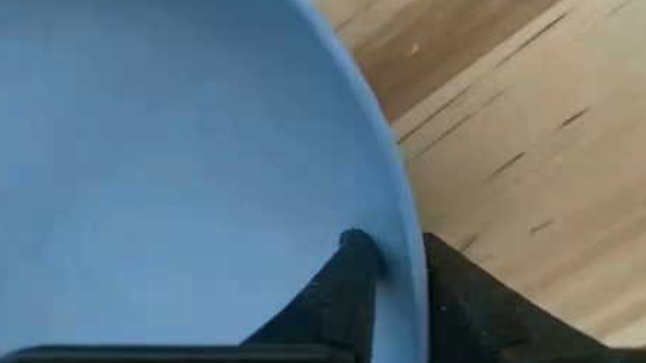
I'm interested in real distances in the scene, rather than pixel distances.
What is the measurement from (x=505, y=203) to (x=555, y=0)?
4.7 cm

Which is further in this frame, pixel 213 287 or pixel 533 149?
pixel 213 287

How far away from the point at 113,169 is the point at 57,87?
23 millimetres

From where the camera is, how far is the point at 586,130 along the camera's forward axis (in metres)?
0.102

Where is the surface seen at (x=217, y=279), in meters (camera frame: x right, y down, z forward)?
(-0.027, 0.026, 0.125)

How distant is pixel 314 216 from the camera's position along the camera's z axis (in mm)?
110

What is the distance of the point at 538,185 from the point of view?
108mm

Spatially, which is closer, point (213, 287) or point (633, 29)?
point (633, 29)

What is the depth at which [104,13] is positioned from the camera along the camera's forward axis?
106mm

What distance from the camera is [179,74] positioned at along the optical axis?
0.352ft

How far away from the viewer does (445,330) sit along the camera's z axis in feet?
0.262

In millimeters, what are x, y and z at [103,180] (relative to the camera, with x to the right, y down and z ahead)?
(-55, 0, 122)

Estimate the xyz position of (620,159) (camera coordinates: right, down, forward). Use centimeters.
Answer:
(6.9, -0.5, 10.3)

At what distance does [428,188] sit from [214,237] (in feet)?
0.181

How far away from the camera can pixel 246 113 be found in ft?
0.350

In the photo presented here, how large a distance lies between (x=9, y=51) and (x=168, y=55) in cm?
3.9

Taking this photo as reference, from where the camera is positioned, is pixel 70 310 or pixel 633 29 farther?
pixel 70 310

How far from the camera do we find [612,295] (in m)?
0.115

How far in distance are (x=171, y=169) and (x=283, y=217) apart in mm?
30

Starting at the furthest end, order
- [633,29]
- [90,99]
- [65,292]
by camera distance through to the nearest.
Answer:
[65,292]
[90,99]
[633,29]

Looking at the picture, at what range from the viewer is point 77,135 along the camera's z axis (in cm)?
11.9

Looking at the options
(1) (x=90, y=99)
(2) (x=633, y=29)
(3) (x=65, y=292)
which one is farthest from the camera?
(3) (x=65, y=292)
